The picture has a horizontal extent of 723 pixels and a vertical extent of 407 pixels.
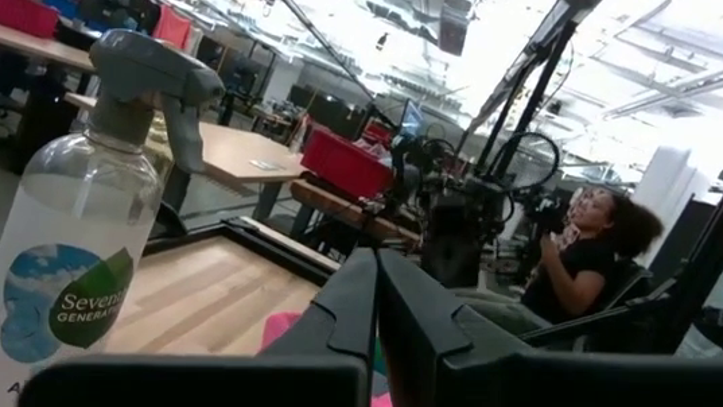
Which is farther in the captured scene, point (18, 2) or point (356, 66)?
point (356, 66)

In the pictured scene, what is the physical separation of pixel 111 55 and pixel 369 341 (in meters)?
0.229

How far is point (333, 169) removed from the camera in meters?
2.170

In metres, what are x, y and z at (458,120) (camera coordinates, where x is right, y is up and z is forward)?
(1.259, 1.086, 5.755)

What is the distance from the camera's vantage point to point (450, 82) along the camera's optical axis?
562.4 cm

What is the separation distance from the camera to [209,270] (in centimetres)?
64.0

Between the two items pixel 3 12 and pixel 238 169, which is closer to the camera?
pixel 238 169

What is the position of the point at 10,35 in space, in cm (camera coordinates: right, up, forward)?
(-194.7, 92.8, 227.4)

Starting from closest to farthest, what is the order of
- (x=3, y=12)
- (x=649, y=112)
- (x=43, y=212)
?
(x=43, y=212) < (x=3, y=12) < (x=649, y=112)

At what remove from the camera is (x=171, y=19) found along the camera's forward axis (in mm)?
5182

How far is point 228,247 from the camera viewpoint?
0.762 metres

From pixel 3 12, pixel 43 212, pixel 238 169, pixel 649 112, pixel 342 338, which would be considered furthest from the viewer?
pixel 649 112

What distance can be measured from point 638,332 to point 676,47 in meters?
4.966

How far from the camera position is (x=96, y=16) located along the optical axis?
155.43 inches

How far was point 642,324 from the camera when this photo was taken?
0.706 m

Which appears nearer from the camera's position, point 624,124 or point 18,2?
point 18,2

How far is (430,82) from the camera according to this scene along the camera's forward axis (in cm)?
564.6

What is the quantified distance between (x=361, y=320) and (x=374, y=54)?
19.231 ft

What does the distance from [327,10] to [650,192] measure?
4.309m

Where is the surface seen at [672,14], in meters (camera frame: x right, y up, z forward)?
(2.856, 1.742, 4.084)

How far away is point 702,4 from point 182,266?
15.858 feet

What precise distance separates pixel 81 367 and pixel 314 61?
5983mm

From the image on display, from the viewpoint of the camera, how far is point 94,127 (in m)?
0.226
